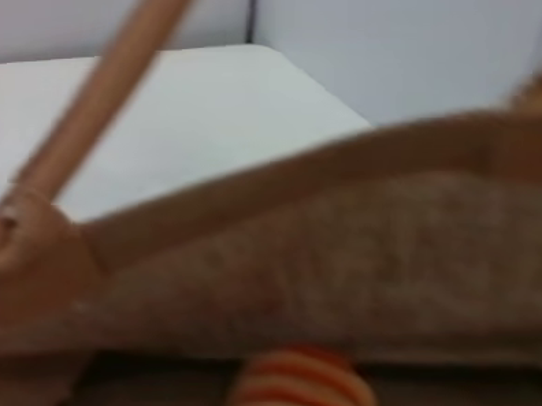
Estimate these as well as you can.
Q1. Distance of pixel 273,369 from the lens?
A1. 332 mm

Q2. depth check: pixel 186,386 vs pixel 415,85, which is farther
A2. Pixel 415,85

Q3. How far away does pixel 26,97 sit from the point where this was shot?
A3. 677 mm

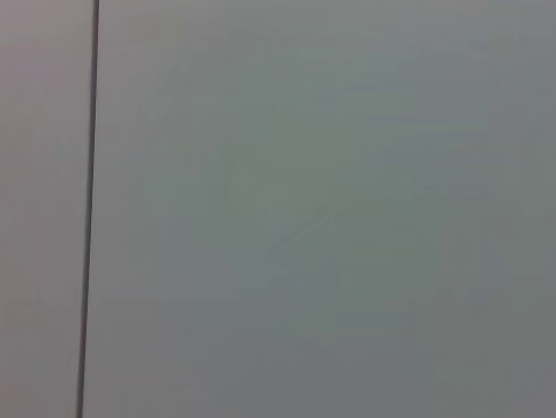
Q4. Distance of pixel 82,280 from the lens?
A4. 430 mm

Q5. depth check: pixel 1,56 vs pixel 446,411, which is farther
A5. Pixel 1,56

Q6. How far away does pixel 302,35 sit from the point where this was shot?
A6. 417 mm

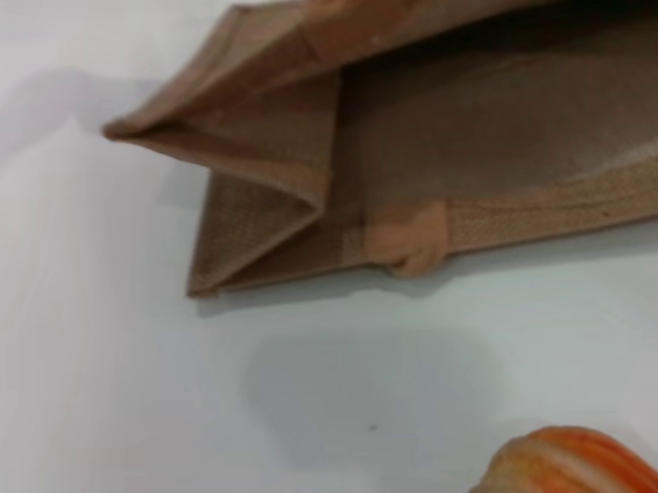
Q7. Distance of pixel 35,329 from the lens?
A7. 295 mm

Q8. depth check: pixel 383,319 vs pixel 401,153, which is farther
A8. Pixel 401,153

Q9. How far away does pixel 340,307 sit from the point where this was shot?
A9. 275 mm

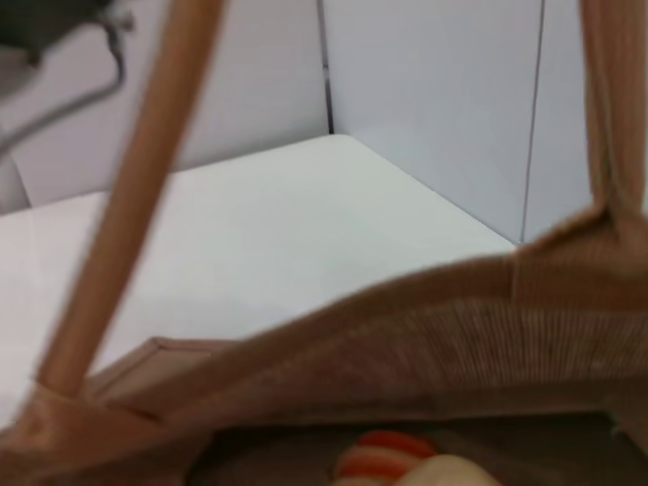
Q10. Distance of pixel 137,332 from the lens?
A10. 481 mm

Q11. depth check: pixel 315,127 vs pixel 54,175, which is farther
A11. Pixel 315,127

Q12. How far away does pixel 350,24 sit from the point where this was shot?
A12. 717 mm

